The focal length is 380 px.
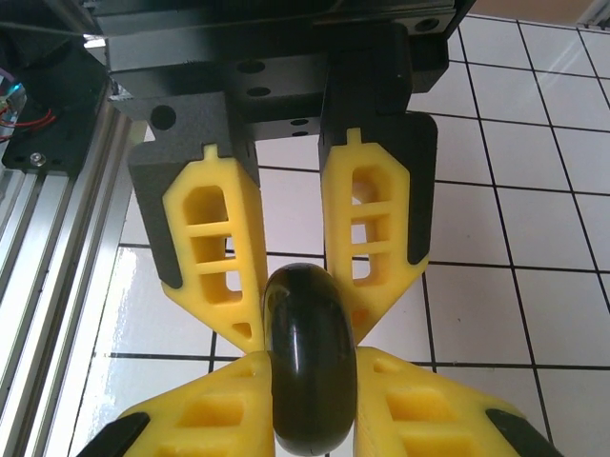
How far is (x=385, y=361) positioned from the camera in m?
0.081

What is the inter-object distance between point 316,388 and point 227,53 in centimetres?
7.8

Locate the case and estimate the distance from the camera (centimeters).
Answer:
(307, 400), 8.0 centimeters

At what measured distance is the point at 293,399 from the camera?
8.1 cm

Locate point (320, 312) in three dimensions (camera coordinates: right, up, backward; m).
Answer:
(0.004, -0.018, -0.086)

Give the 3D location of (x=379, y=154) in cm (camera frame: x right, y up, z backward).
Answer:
(1.8, 1.9, -9.2)

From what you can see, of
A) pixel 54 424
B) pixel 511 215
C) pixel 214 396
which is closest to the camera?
pixel 214 396

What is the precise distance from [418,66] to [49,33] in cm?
35.8

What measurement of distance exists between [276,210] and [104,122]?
213 mm

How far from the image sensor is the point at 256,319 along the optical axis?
0.104 metres

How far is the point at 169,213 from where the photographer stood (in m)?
0.093

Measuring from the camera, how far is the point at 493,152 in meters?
0.457

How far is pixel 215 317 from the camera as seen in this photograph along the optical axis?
10.4 cm

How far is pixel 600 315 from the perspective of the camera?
0.385m

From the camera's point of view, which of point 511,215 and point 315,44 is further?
point 511,215

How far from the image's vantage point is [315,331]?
83 millimetres

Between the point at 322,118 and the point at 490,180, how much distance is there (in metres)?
0.402

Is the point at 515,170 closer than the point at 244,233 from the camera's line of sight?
No
